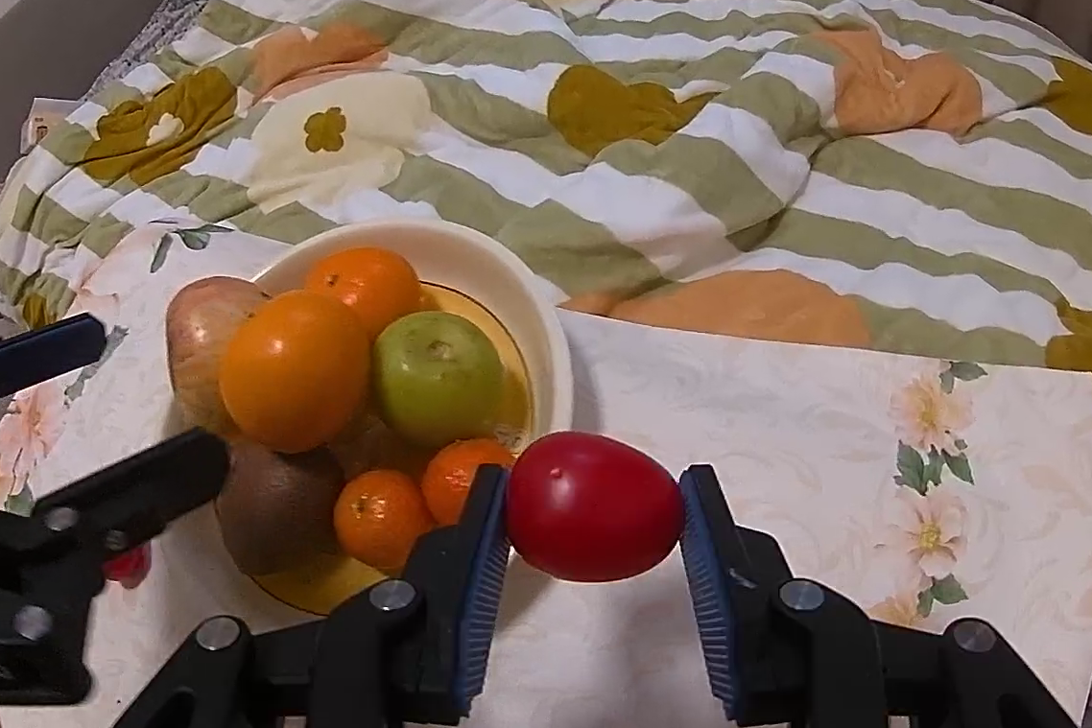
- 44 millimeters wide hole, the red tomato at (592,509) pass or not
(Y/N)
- Y.
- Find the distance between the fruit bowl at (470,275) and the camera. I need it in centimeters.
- The depth is 26.2 centimeters.
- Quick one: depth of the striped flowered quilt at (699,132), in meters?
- 0.511 meters or so.
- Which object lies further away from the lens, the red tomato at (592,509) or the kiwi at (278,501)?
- The kiwi is the more distant one.
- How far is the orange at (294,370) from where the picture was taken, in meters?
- Estimated at 0.168 meters.
